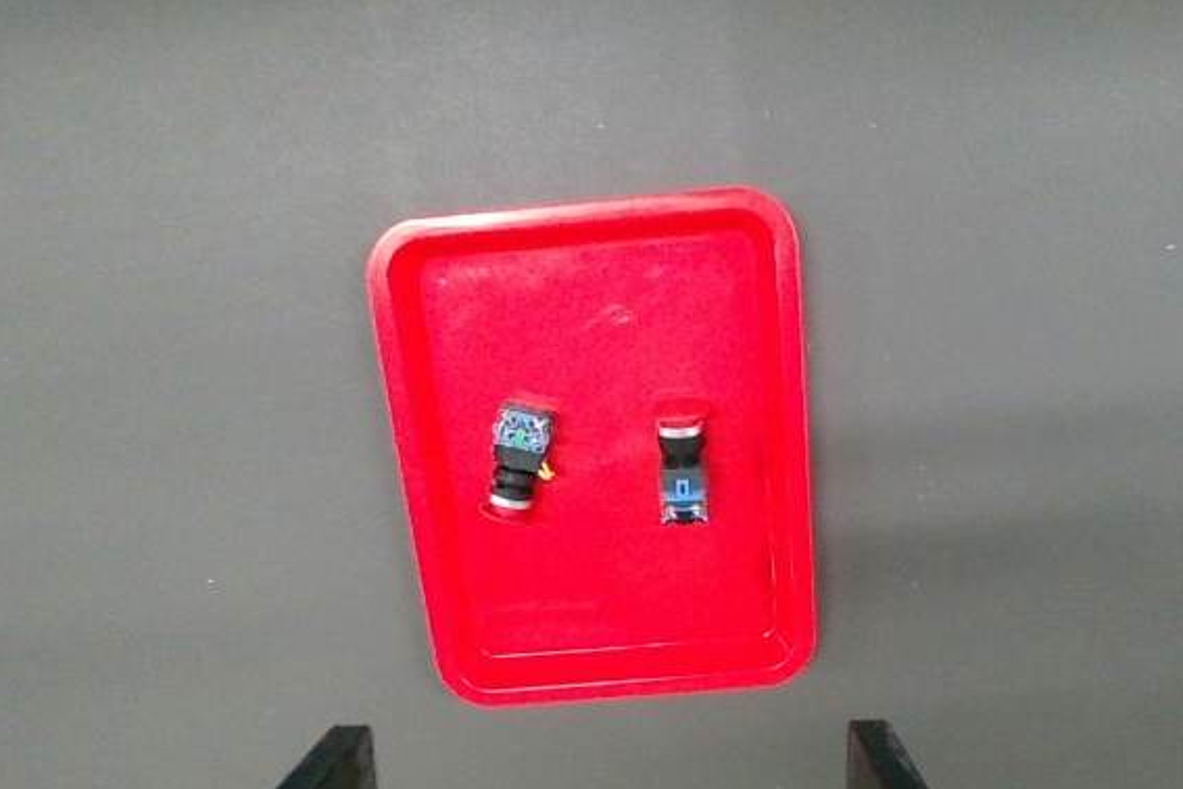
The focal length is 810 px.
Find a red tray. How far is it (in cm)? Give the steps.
Pixel: (606, 314)
Edge pixels: (576, 205), (625, 693)
Size in the image = √((625 - 576)² + (693 - 205)²) = 490 px
Actual size ≈ 33.4 cm
Depth = focal length · actual size / size in the image = 810 · 33.4 / 490 = 55.2 cm
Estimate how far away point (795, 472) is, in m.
0.540
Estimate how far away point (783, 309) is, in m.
0.508
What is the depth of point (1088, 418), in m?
0.545
